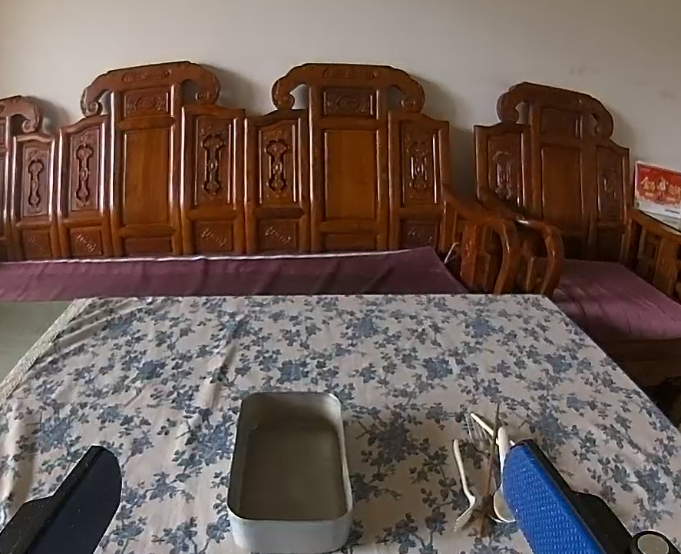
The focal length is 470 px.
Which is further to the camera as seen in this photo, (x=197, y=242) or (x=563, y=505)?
(x=197, y=242)

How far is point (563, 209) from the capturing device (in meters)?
1.64

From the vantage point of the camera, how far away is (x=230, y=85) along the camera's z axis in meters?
1.53

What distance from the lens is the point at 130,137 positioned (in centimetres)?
149.0

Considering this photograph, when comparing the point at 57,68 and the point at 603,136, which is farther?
the point at 603,136

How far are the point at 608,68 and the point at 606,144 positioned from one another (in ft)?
1.08

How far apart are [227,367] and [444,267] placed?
0.92m

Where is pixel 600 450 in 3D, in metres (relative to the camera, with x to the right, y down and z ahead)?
(0.361, 0.228, 0.544)

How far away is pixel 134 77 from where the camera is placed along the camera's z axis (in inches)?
56.76

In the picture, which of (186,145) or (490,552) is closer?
(490,552)

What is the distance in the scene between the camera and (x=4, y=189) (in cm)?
146.9

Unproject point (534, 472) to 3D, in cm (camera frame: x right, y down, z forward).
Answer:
(4.6, 4.5, 9.8)

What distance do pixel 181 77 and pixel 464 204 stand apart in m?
1.03

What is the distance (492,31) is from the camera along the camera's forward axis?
59.66 inches

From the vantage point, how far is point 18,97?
55.45 inches

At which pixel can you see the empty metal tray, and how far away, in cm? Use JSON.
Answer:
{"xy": [291, 479], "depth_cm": 50.0}

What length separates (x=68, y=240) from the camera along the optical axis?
4.966 feet

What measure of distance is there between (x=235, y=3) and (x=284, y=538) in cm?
161.9
